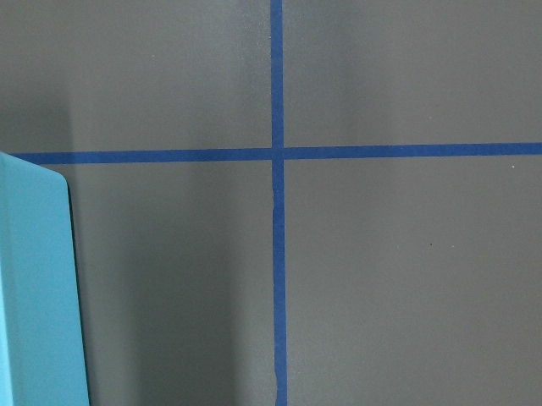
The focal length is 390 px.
Compare the depth of point (417,334) and point (13,246); which is closer to the camera?
(1) point (13,246) (2) point (417,334)
(1) point (13,246)
Say the depth of point (81,325).
(1) 32.7 centimetres (2) 67.8 centimetres
(1) 32.7 centimetres
From where this photo was taken, how far away is point (494,243)?
(1) 17.2 centimetres (2) 32.3 centimetres
(2) 32.3 centimetres
